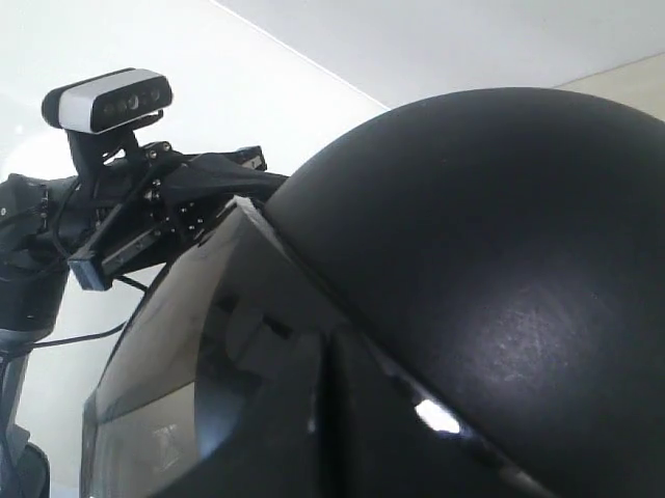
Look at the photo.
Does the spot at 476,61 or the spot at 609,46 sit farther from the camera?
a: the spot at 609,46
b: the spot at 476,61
b

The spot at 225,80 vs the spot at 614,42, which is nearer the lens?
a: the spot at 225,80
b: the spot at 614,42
b

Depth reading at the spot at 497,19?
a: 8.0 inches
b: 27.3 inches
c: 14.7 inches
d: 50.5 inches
b

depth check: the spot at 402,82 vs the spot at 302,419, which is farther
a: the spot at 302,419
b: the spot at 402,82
b

